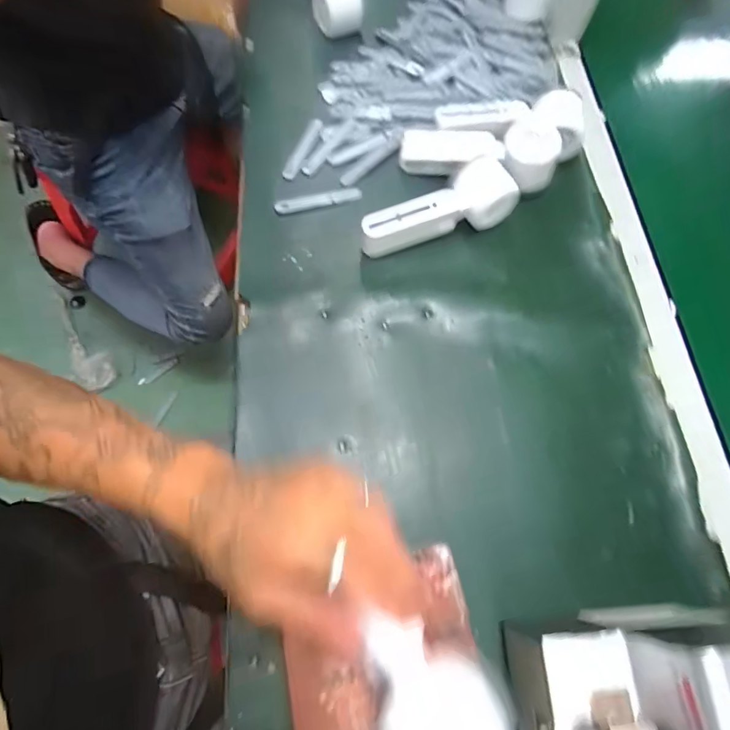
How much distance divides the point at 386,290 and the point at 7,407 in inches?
12.99

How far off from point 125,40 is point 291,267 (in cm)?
55.3

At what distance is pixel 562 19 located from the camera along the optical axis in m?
0.627

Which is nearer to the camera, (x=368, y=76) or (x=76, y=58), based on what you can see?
(x=368, y=76)

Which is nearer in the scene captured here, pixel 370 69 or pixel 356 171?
pixel 356 171

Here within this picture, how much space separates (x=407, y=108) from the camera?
556 millimetres

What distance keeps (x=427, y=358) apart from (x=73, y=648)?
40.6 cm

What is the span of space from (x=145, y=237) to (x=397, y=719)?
801mm

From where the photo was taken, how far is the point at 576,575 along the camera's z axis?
1.302ft

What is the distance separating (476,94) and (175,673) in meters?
0.713

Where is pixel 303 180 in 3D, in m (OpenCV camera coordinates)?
(-0.069, -0.206, 0.523)

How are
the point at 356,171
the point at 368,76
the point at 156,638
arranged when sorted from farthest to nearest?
the point at 368,76 > the point at 356,171 > the point at 156,638

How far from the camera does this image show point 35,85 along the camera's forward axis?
773 mm

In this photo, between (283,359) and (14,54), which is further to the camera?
(14,54)

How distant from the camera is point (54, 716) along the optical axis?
375mm

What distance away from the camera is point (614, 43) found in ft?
4.706

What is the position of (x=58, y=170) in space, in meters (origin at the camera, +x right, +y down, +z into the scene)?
(-0.483, -0.306, 0.737)

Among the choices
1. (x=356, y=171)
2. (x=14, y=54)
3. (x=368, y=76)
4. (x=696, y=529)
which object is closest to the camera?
(x=696, y=529)

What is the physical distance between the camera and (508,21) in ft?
2.087

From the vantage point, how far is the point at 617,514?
0.408 metres

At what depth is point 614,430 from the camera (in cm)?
43.0

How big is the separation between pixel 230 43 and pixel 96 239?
49.7 centimetres

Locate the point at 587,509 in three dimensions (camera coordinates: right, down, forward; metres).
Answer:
(0.198, 0.128, 0.414)
